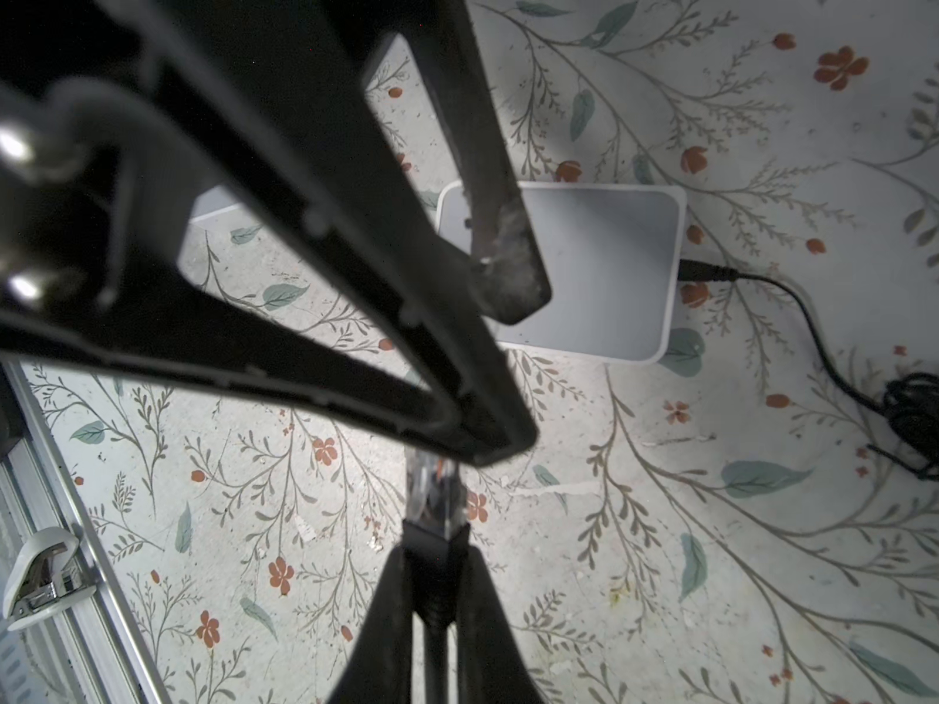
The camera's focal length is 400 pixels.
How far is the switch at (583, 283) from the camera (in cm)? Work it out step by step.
Physical size ≈ 6.8 cm
Edges: (574, 353), (598, 184)
Apparent size = √((598 − 574)² + (353 − 184)²) = 171 px
Depth = focal length × physical size ÷ apparent size = 400 × 6.8 ÷ 171 = 15.9 cm
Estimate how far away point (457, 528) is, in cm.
8.4
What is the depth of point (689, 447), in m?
0.173
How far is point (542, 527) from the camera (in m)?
0.189
